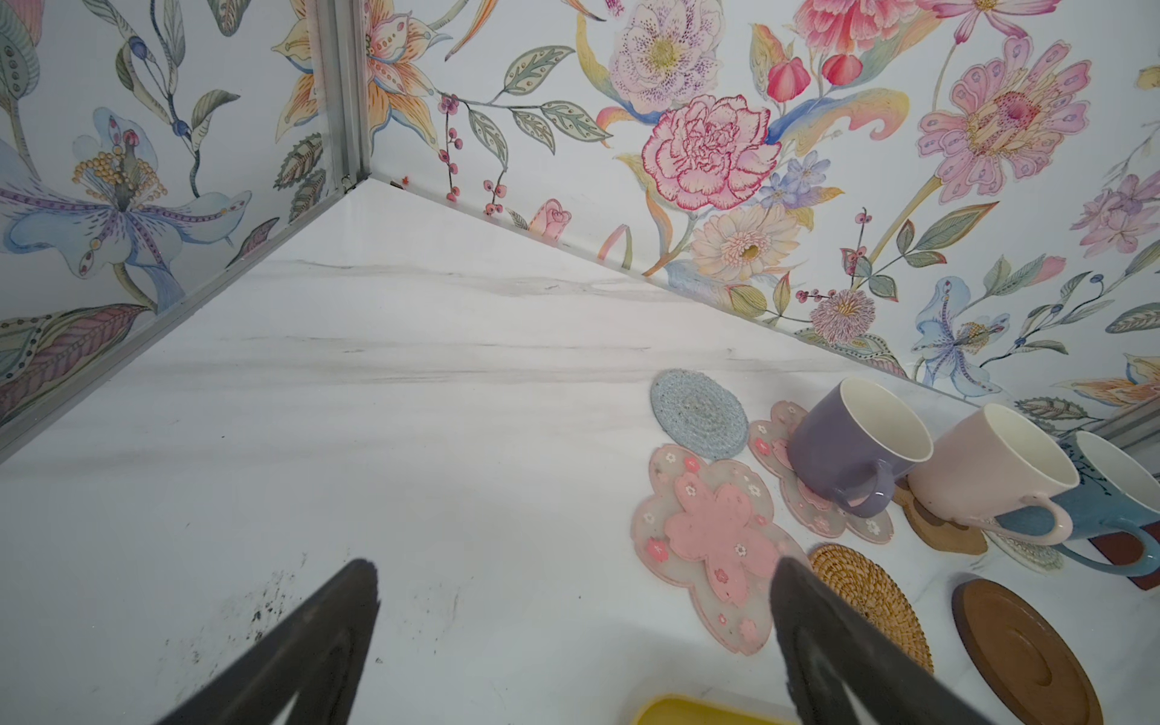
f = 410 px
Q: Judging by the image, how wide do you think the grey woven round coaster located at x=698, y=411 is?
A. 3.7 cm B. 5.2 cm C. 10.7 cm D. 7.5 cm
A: C. 10.7 cm
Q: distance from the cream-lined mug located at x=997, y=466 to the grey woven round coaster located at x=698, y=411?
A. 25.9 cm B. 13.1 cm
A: A. 25.9 cm
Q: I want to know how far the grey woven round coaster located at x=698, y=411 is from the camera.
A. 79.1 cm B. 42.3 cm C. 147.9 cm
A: B. 42.3 cm
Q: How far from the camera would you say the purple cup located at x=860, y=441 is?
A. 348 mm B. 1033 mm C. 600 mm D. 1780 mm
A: A. 348 mm
